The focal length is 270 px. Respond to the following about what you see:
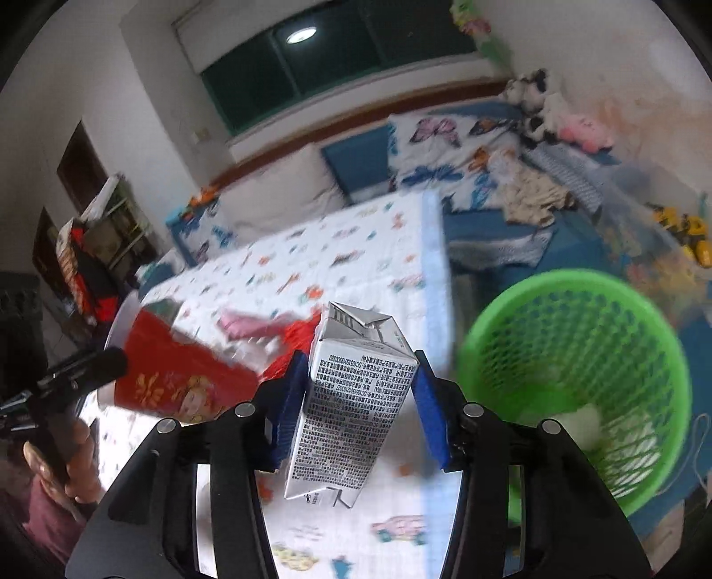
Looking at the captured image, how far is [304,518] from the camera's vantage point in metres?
0.180

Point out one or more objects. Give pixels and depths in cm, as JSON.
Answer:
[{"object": "milk carton", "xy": [351, 400], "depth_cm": 10.7}, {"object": "green basket", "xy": [578, 378], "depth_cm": 30.5}]

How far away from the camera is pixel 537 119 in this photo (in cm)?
80.5

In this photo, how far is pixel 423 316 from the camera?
308 millimetres

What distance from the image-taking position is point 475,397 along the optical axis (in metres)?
0.215

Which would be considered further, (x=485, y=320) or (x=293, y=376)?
(x=485, y=320)

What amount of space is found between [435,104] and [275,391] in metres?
1.573

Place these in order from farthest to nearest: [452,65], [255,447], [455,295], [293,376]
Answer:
[452,65], [455,295], [293,376], [255,447]

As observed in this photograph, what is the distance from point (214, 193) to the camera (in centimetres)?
147.3

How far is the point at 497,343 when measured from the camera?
10.75 inches

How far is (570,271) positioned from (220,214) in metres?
1.501

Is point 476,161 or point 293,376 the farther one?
point 476,161

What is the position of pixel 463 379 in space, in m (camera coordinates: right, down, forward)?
(0.092, 0.080, 0.217)

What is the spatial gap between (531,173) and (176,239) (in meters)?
1.983

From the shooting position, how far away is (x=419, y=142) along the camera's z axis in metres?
1.007

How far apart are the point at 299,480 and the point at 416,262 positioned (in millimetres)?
322

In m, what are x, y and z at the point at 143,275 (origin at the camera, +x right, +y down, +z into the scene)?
(-1.445, -0.082, 1.423)

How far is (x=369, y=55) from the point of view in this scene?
4.681ft
